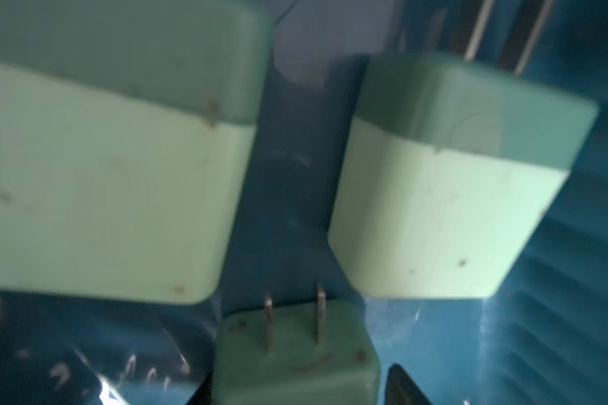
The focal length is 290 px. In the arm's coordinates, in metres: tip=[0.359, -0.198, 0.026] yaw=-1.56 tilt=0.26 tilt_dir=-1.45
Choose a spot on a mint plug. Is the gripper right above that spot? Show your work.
Mint plug: at (294, 393)
Spot straight below the gripper: (307, 377)
Error right in the picture ≈ -0.008 m
Error up in the picture ≈ 0.019 m (measured parallel to the ground, though from here the point appears below the landing spot)
Picture right, in the arm's axes = (cos(yaw), sin(yaw)) = (cos(-1.56), sin(-1.56)) = (0.011, -1.000)
Picture up, in the arm's axes = (-sin(yaw), cos(yaw)) = (1.000, 0.011)
Move = error right * picture right + error up * picture up = -0.008 * (0.011, -1.000) + 0.019 * (1.000, 0.011) = (0.019, 0.008) m
Goal = tip + move = (0.359, -0.198) + (0.019, 0.008) = (0.378, -0.190) m
Distance to move = sqrt(0.019^2 + 0.008^2) = 0.021 m
Lined up (within 0.02 m)? 0.021 >= 0.02, so no
